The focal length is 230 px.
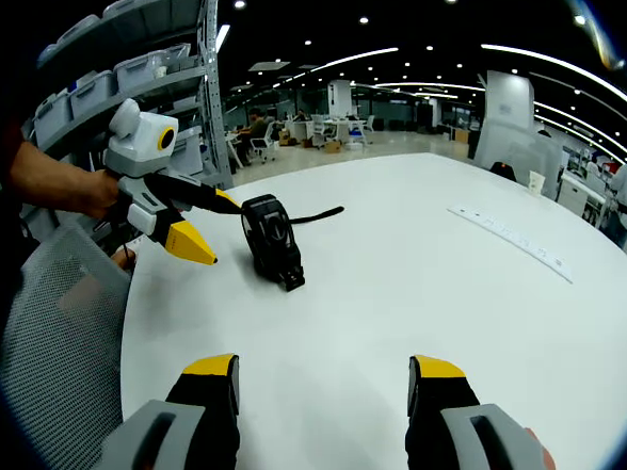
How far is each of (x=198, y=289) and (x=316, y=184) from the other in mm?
380

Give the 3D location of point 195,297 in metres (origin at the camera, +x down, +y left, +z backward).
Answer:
(0.075, 0.145, -0.243)

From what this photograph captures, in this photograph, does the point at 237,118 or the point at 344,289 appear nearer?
the point at 344,289

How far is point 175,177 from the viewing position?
0.239 meters

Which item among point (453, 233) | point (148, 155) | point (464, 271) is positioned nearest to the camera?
point (148, 155)

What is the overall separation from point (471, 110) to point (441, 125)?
1.012 metres

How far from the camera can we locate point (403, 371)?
0.149 meters

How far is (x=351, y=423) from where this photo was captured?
11.8 cm

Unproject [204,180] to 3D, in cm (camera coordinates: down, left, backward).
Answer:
(-26.9, 53.2, -98.9)

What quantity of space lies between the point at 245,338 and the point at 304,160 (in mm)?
3913

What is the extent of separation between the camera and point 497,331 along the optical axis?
0.158m

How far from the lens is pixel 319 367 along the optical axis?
6.42 inches

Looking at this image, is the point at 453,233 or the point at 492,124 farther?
the point at 492,124

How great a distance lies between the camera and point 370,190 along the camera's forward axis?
1.627ft

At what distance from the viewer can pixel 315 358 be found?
0.560 feet

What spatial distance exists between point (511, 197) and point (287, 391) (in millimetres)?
719

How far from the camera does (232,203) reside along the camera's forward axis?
0.283 meters

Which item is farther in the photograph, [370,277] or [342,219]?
[342,219]

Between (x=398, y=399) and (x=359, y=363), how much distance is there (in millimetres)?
45

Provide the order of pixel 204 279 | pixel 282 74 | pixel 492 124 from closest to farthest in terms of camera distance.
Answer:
1. pixel 204 279
2. pixel 492 124
3. pixel 282 74

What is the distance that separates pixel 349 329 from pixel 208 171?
1.152 m

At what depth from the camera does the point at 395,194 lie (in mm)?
467

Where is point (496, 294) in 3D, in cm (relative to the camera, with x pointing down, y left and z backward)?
(6.9, -22.0, -20.0)
